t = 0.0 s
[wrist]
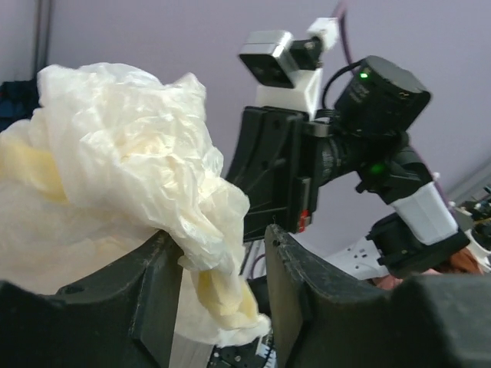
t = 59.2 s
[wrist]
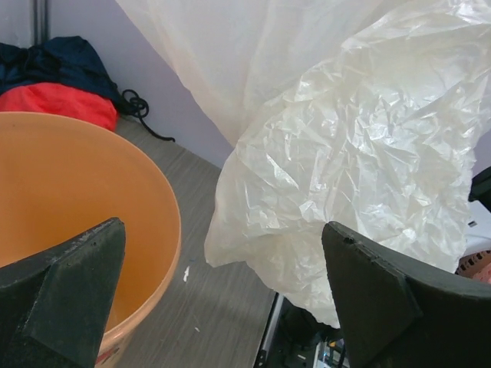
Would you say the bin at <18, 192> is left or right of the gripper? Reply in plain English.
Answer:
Left, as far as I can tell.
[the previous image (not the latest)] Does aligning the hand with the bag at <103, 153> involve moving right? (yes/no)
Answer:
no
